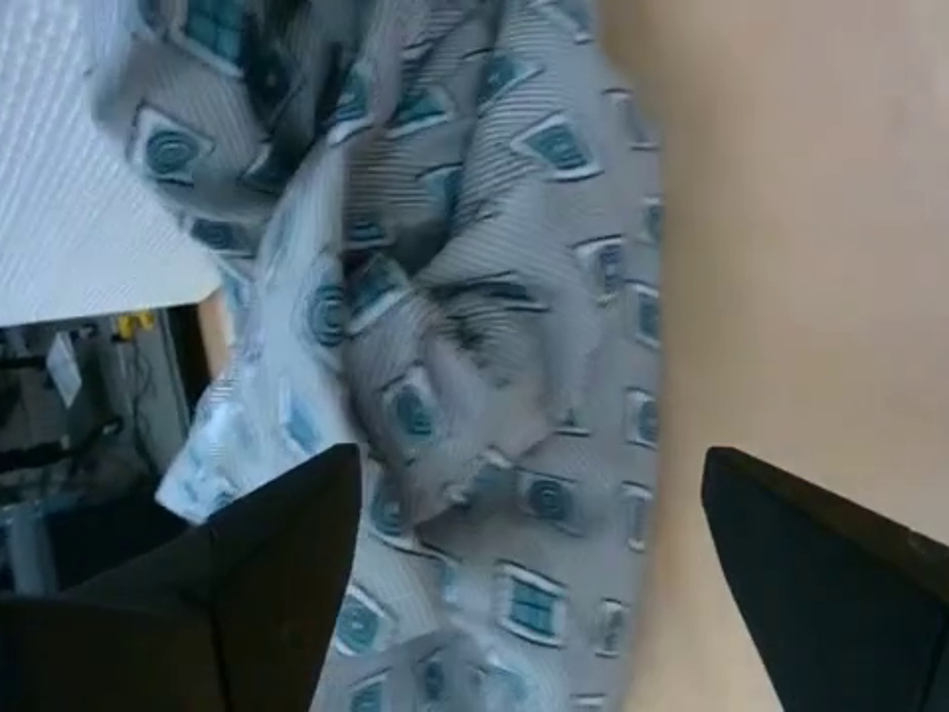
cloth in frame - True.
